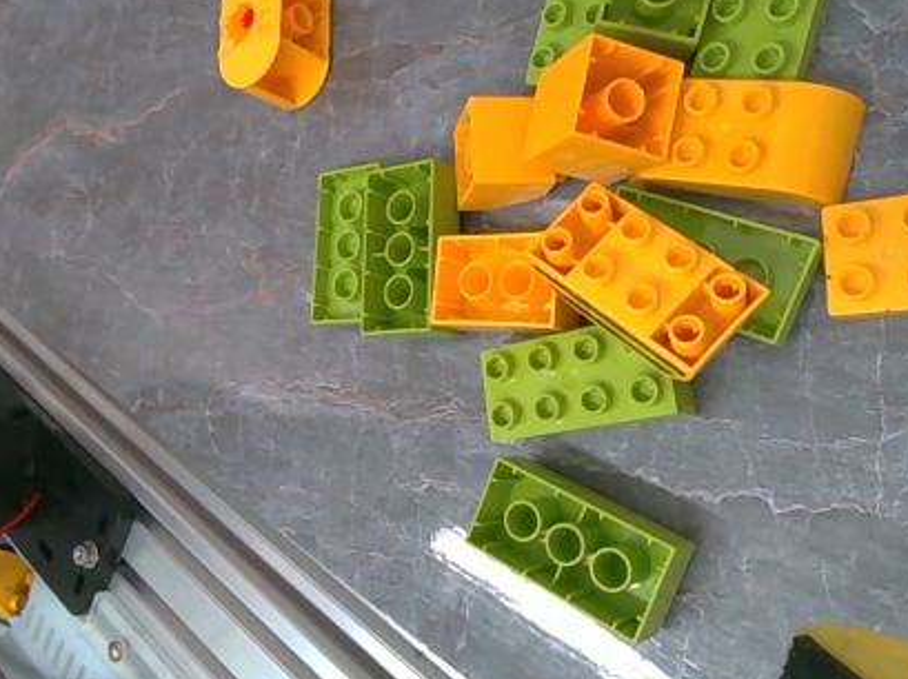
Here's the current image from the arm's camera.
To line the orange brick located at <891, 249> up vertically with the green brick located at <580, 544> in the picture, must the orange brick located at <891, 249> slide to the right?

No

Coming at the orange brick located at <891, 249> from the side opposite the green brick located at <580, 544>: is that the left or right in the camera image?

Right

